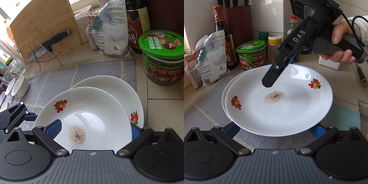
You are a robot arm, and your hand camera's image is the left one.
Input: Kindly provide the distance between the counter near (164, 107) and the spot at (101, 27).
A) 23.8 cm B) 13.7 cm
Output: A
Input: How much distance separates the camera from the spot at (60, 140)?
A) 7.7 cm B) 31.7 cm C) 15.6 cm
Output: C
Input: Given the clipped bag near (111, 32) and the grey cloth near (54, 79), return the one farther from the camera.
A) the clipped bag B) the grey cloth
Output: B
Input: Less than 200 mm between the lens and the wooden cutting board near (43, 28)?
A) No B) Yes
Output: A
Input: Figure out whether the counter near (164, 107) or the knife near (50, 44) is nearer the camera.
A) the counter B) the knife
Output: A
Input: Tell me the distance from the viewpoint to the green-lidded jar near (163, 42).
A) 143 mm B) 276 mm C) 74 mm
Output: A
